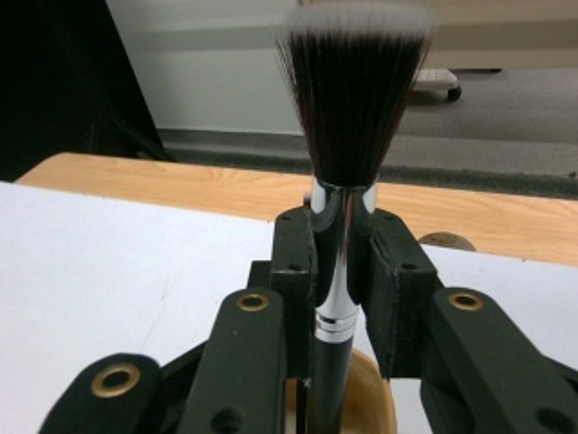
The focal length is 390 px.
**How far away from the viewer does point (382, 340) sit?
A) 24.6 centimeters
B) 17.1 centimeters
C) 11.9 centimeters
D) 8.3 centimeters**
D

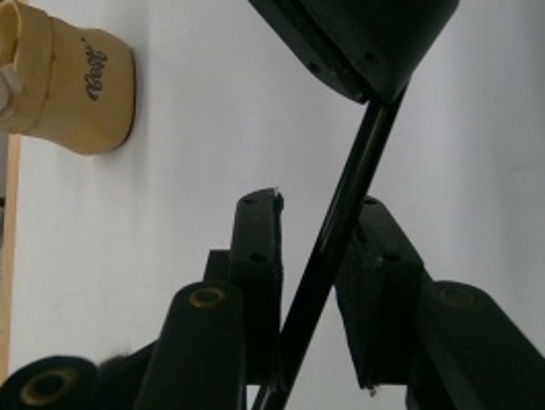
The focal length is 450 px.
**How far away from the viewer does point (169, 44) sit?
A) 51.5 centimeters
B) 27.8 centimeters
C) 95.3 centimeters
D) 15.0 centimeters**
B

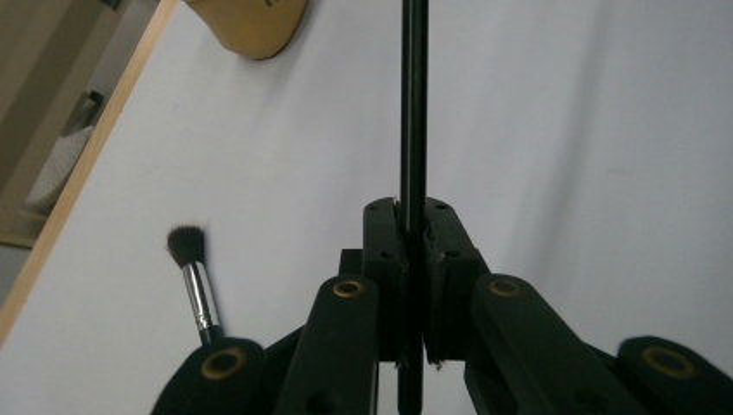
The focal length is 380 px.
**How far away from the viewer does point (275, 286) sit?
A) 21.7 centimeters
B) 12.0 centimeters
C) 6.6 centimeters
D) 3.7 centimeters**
A

